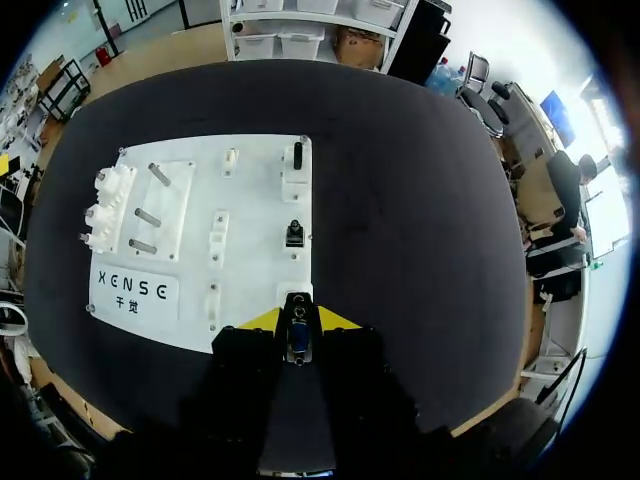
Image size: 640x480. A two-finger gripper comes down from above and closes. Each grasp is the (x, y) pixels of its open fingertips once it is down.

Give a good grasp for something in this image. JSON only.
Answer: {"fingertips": [[274, 160], [320, 169]]}

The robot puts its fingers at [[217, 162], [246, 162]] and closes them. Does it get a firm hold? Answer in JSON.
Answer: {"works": true}

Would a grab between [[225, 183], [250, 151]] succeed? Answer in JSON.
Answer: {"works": false, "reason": "slips"}

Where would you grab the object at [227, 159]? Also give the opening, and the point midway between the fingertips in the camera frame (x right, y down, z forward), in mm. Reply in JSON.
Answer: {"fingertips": [[219, 159], [244, 168]], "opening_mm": 35, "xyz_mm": [-88, -80, 222]}

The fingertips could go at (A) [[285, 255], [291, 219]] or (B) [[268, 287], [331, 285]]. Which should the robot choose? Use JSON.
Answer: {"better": "A", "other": "misses"}

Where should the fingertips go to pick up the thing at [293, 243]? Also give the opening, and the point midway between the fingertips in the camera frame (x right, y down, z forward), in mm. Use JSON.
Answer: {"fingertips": [[273, 237], [314, 237]], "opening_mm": 40, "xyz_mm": [-14, 3, 206]}

